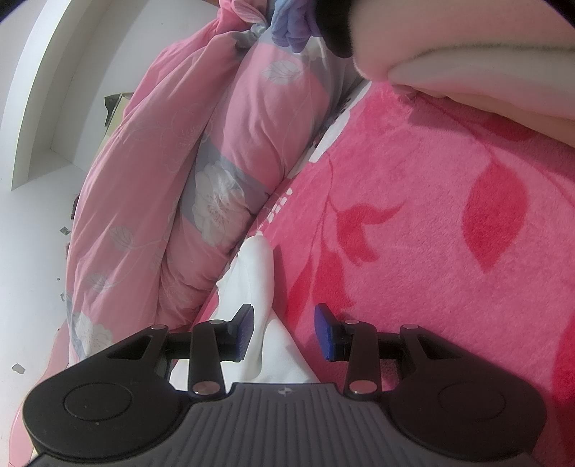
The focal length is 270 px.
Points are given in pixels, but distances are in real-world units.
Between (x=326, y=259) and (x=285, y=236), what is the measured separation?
0.10 m

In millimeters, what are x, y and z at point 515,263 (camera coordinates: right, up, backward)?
(89, -6, -76)

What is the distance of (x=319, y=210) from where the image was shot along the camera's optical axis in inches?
10.48

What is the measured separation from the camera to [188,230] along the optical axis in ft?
1.42

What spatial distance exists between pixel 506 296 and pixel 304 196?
0.871ft

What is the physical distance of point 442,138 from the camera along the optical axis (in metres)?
0.15

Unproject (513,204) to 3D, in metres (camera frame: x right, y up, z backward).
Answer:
(0.101, 0.019, -0.086)

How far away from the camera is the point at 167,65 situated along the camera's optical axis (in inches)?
14.12

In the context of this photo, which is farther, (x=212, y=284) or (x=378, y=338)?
(x=212, y=284)

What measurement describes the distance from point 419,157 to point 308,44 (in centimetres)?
28.0

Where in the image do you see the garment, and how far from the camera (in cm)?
(255, 277), 24.9 cm

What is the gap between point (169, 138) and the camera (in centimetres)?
37.2

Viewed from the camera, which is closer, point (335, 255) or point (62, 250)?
point (335, 255)

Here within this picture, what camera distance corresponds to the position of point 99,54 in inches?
58.66

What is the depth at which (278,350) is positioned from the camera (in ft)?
0.51

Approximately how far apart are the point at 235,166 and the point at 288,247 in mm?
175

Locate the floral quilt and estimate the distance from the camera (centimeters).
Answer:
(201, 180), 40.9 centimeters

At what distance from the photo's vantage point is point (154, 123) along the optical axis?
0.35m
